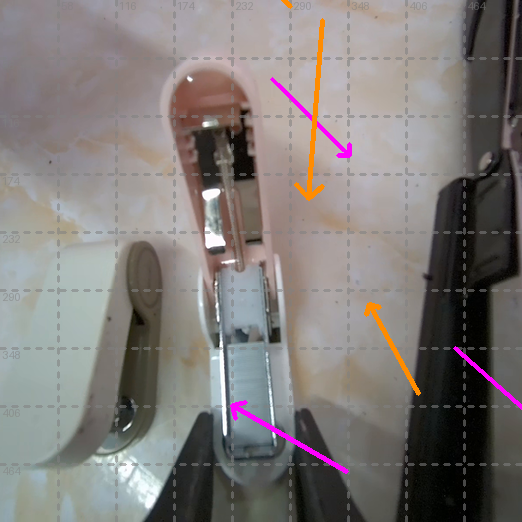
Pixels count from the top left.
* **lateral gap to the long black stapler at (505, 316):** right 7.3 cm
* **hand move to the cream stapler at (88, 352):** left 4.2 cm; up 3.3 cm; back 0.2 cm
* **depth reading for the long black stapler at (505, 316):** 8.2 cm
